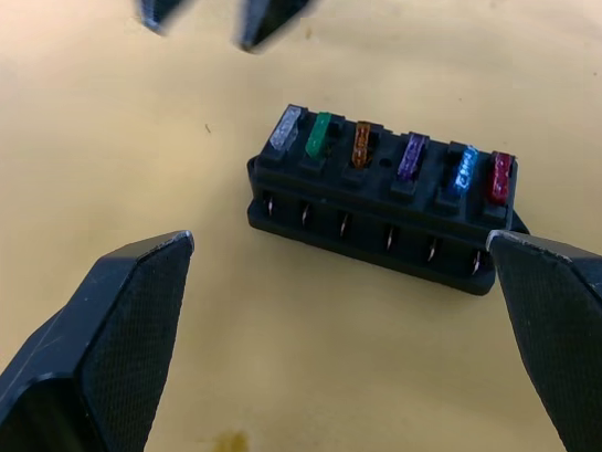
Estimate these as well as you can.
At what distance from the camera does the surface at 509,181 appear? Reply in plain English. It's roughly 14.4 cm from the lens.
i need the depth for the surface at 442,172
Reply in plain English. Somewhere near 14.9 cm.
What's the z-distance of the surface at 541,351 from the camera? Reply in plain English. I'd estimate 8.0 cm.
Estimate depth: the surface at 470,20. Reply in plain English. 24.7 cm, roughly.
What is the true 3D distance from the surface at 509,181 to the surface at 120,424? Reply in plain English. Looks like 13.2 cm.
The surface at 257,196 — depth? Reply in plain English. Estimated at 16.2 cm.
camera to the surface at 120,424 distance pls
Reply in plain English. It's 6.6 cm away.
